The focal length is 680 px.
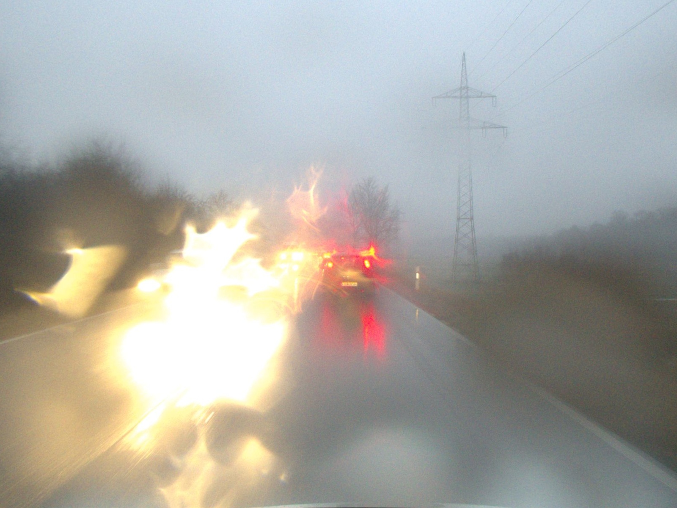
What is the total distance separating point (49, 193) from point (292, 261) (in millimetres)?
51863

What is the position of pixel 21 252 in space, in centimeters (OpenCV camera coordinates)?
(-1100, -6, 2401)

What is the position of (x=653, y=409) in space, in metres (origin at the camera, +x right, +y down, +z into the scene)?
(3.13, 1.47, 6.73)

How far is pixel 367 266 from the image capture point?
20570 mm

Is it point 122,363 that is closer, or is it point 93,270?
point 122,363

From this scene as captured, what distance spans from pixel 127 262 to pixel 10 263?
15303 mm

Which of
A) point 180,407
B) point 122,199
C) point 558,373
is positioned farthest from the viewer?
point 122,199

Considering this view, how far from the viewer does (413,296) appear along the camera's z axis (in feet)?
81.6

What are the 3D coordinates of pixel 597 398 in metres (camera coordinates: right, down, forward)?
(2.85, 1.52, 7.46)

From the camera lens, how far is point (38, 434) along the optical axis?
587cm

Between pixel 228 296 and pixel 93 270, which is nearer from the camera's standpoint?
pixel 228 296

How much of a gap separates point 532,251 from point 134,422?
16519mm

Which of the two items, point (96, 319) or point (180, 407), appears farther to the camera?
point (96, 319)

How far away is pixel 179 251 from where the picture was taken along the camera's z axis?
54.3 feet

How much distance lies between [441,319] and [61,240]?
1743 centimetres

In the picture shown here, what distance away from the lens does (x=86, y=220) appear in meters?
29.4

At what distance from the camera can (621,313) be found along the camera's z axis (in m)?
13.3

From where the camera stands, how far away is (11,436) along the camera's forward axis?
576 cm

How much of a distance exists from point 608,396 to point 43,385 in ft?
20.8

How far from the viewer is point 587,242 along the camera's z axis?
17.4m

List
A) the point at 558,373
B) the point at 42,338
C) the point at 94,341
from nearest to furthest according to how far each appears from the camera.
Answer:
the point at 558,373
the point at 94,341
the point at 42,338

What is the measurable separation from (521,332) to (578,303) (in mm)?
3915

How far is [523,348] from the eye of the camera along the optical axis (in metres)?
10.7
